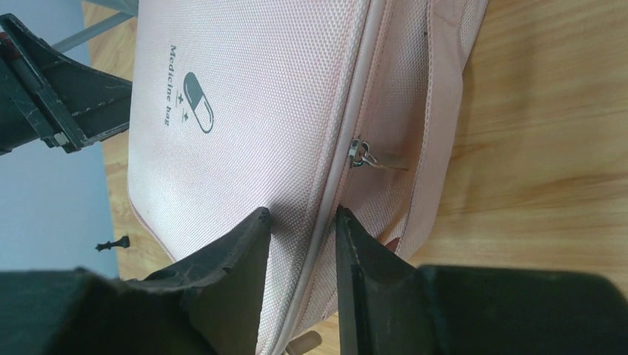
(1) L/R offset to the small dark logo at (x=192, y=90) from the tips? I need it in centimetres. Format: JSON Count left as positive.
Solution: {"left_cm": 6.3}
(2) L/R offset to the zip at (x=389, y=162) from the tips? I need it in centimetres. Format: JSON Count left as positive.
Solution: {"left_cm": -4.0}
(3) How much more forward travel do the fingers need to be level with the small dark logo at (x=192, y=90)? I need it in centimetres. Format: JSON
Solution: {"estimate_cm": 7.5}
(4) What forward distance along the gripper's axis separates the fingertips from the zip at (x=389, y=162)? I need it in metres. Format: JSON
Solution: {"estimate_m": 0.011}
